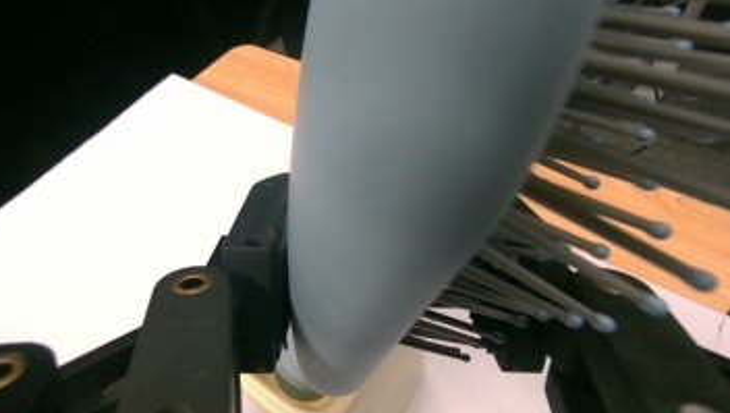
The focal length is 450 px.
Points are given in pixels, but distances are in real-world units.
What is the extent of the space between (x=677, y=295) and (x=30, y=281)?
1.493ft

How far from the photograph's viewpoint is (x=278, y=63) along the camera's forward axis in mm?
509

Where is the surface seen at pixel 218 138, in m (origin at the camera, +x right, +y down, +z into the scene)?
(-0.137, -0.064, 0.412)

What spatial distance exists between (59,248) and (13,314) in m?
0.058

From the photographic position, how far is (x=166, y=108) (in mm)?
447

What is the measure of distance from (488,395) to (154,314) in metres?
0.238

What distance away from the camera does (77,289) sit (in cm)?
32.9

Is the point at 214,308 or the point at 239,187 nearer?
the point at 214,308

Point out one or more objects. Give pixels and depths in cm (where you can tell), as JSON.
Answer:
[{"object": "cup", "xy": [341, 407], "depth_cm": 16.3}, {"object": "brush", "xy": [430, 138]}]

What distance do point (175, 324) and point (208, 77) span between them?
496mm

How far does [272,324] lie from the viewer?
7.7 cm

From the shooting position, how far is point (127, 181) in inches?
15.38

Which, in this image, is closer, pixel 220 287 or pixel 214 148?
pixel 220 287

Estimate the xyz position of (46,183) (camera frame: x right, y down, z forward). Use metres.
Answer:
(-0.297, -0.021, 0.401)

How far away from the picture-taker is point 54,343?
0.304 metres

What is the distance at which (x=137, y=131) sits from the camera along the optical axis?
0.431 m

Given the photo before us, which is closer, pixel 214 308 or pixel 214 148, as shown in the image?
pixel 214 308

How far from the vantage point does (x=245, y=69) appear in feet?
1.671
